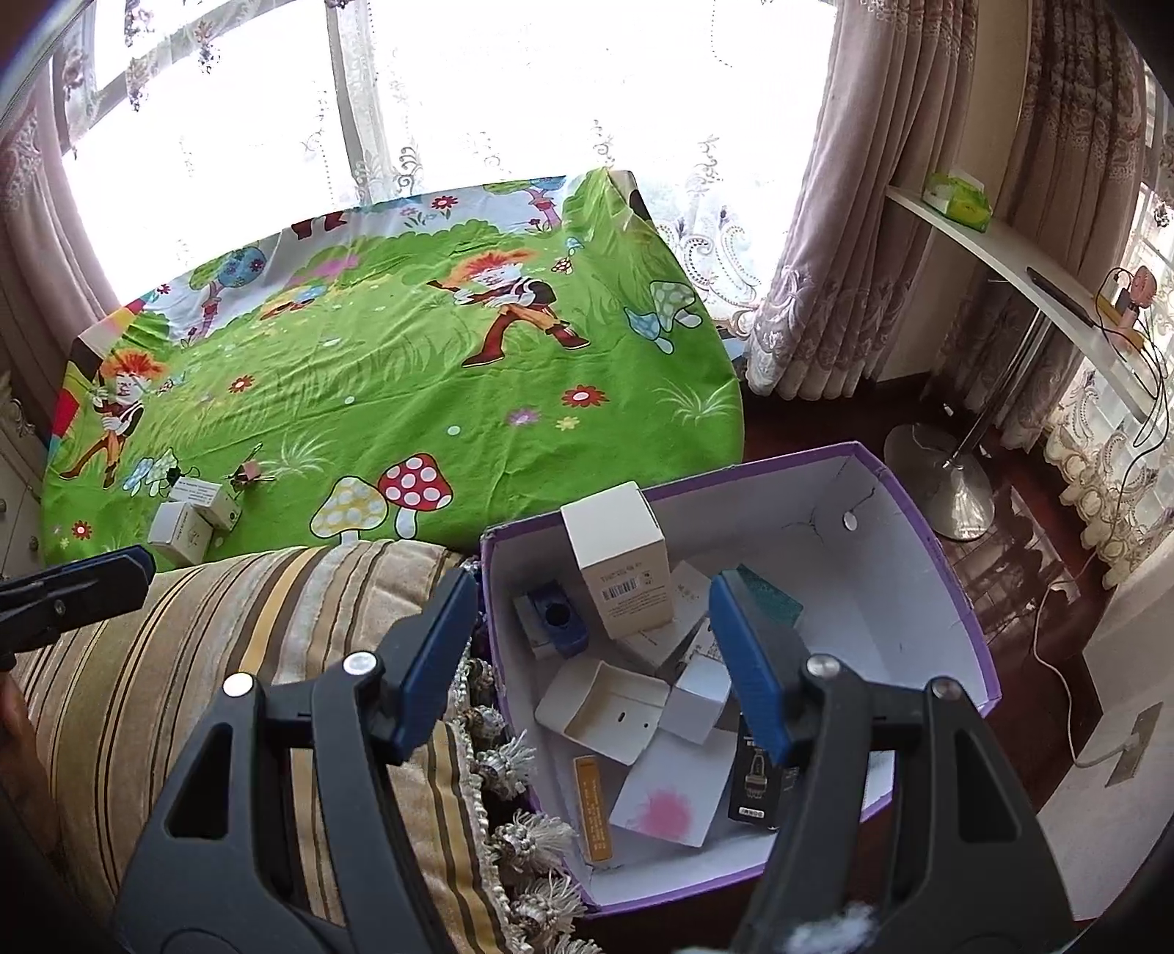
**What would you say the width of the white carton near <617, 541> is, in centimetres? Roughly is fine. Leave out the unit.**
5

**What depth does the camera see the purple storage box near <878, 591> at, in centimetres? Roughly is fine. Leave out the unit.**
32

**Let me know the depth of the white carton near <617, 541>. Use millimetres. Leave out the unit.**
249

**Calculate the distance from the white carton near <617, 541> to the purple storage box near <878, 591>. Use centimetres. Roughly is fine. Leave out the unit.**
25

